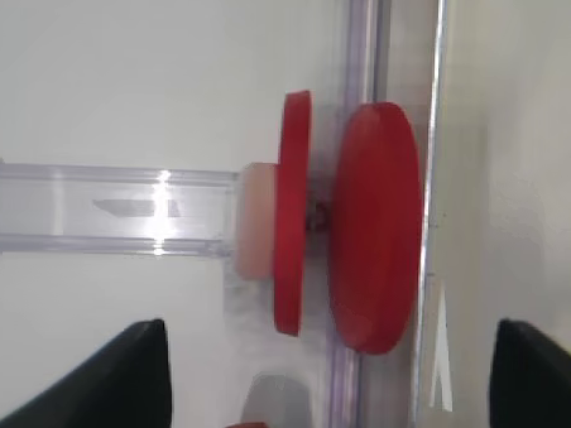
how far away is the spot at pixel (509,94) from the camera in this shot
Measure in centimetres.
24.4 cm

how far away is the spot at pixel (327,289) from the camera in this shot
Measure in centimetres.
25.3 cm

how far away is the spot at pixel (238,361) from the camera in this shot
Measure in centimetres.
25.6 cm

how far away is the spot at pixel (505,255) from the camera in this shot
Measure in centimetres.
25.0 cm

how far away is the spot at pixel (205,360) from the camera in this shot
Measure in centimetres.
25.6 cm

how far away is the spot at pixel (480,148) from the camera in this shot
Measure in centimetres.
24.6 cm

